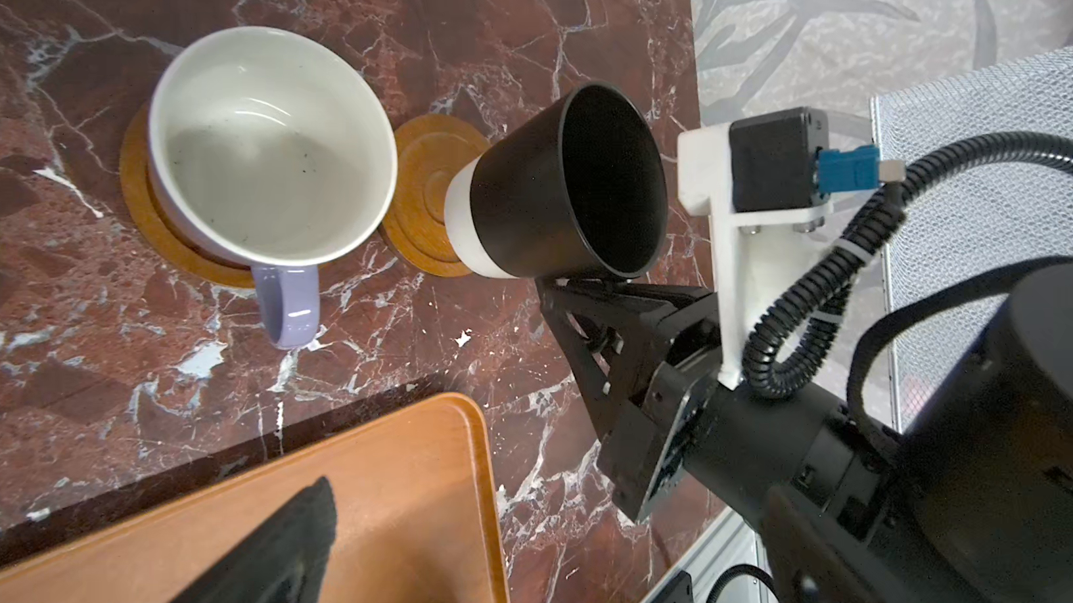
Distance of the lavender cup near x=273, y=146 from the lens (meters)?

Somewhere near 0.248 m.

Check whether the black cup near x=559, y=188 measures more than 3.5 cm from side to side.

Yes.

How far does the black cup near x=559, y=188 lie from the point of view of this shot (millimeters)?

Approximately 190 mm.

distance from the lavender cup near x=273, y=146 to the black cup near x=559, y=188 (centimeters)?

Roughly 17.1 cm in a straight line.

